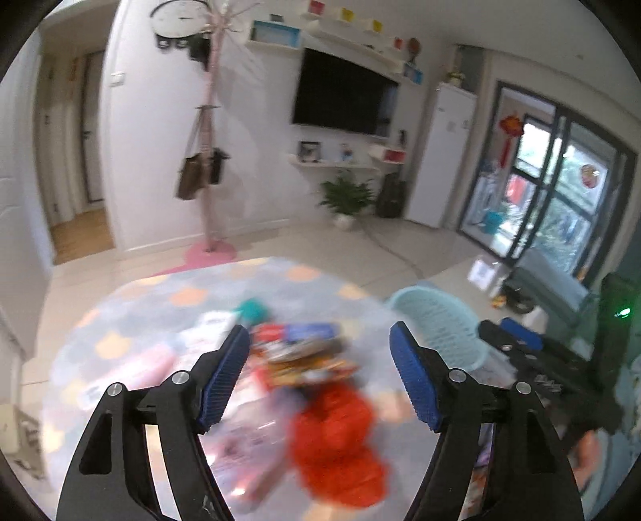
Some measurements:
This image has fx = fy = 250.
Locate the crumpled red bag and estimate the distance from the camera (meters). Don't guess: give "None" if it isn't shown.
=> (337, 441), 0.18 meters
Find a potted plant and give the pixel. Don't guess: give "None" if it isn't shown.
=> (347, 198)
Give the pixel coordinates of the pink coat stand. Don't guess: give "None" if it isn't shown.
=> (208, 160)
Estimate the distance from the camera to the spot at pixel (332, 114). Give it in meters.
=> approximately 1.69 meters
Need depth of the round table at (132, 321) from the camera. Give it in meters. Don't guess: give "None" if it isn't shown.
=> approximately 0.27 meters
